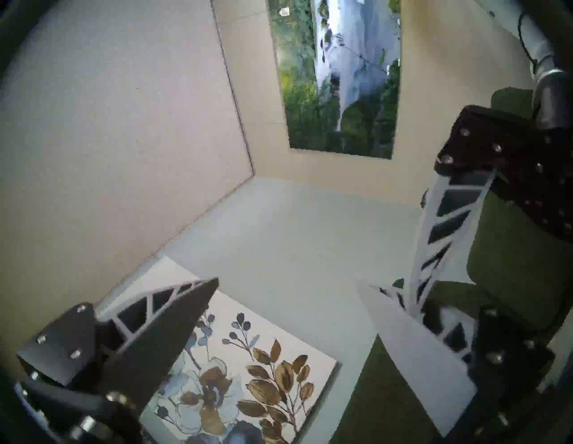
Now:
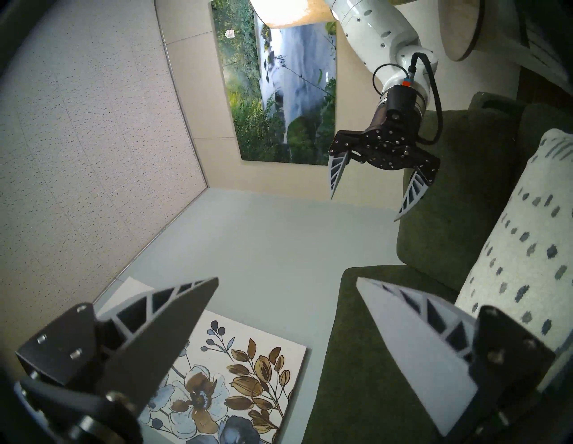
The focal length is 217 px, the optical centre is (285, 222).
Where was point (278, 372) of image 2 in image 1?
[300, 383]
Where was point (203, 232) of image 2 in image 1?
[243, 220]
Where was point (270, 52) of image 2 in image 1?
[328, 30]
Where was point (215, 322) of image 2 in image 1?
[241, 315]
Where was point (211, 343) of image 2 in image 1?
[233, 336]
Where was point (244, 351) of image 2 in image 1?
[267, 353]
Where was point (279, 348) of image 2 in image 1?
[305, 357]
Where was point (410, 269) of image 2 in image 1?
[478, 290]
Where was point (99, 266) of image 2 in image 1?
[137, 242]
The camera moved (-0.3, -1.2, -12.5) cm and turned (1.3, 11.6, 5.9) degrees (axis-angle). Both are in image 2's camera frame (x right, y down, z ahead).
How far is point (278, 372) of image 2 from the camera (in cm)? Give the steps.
Match in image 1: (300, 383)
Lens distortion: too large to triangulate
Depth ≈ 89.7 cm
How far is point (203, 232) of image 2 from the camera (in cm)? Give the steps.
Match in image 1: (243, 220)
Lens distortion: small
With the camera's turn undone = (243, 220) rotated by (-1.3, -11.6, -5.9) degrees = (195, 232)
Disparity in x = 195 - 203 = -8 px, too small to triangulate
Depth ≈ 167.7 cm
